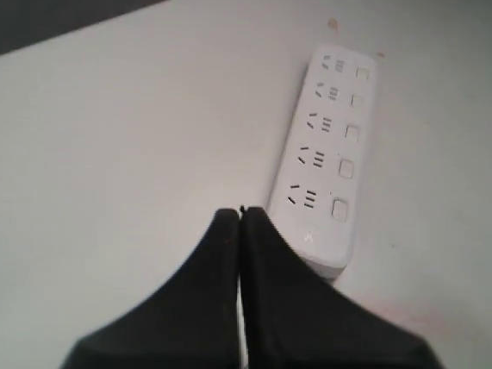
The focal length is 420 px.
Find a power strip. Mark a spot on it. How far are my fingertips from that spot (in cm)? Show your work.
Where the fingertips would meet: at (241, 256), depth ~ 12.0 cm
Power strip: at (314, 196), depth ~ 33.9 cm
Ahead = object depth - fingertip depth = 33.9 - 12.0 = 21.9 cm
Right of the fingertips ~ 6.2 cm
Down from the fingertips ~ 1.1 cm
Distance = sqrt(ahead**2 + right**2 + down**2) = sqrt(21.9**2 + 6.2**2 + 1.1**2) = 22.8 cm
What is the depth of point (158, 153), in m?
0.372
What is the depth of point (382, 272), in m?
0.342
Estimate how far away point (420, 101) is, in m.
0.463
